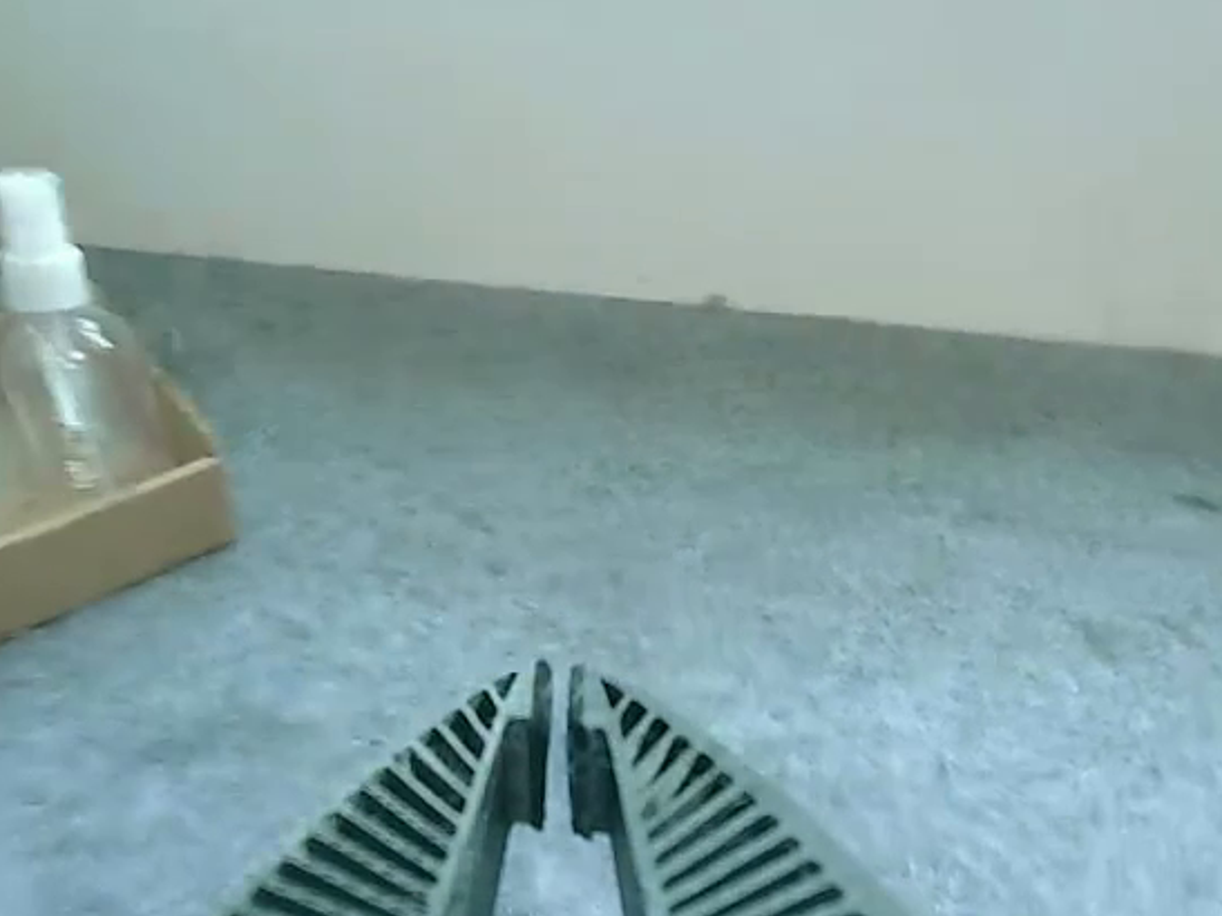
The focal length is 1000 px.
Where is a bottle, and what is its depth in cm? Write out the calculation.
Pixel: (77, 371)
Edges: (1, 359), (106, 310)
Apparent size = sqrt((106 - 1)^2 + (359 - 310)^2) = 116 px
Physical size ≈ 3.7 cm
Depth = focal length * physical size / apparent size = 1000 * 3.7 / 116 = 31.9 cm
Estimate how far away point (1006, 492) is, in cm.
43.9
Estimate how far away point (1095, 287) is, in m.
0.517
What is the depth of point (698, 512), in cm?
41.9
